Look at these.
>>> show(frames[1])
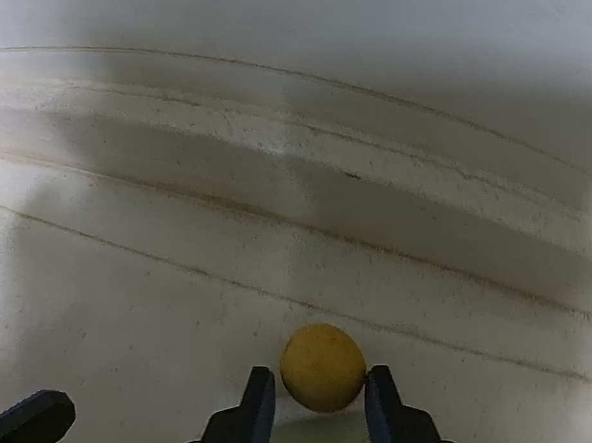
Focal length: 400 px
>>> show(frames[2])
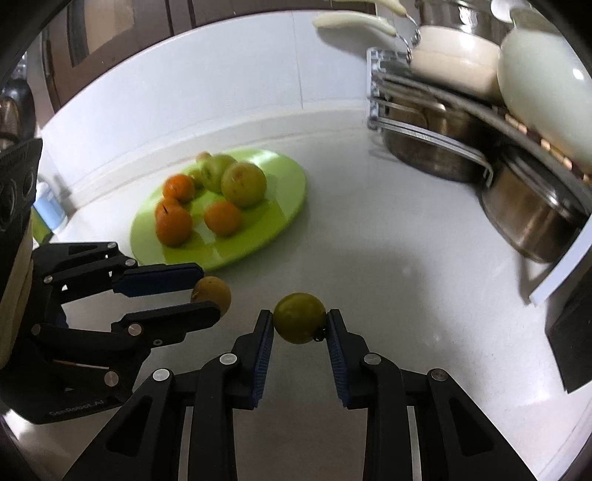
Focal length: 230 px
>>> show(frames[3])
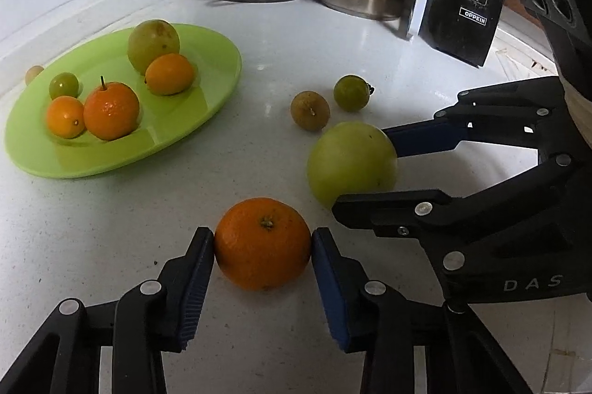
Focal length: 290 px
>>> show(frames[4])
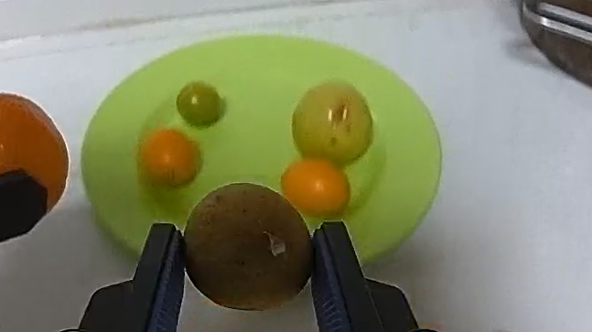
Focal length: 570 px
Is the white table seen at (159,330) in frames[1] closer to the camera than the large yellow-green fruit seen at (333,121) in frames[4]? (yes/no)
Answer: yes
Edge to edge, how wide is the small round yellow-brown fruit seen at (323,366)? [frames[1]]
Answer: 2.6 centimeters
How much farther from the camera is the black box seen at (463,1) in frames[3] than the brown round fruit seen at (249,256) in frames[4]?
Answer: 15.2 centimeters
